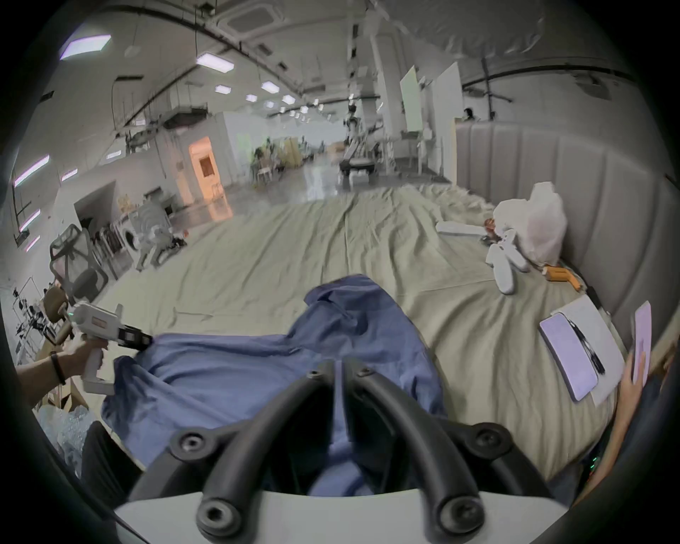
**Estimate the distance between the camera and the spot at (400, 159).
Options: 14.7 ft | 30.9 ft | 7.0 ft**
14.7 ft

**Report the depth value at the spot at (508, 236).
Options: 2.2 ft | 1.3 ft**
1.3 ft

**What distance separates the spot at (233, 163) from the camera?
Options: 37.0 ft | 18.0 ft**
18.0 ft

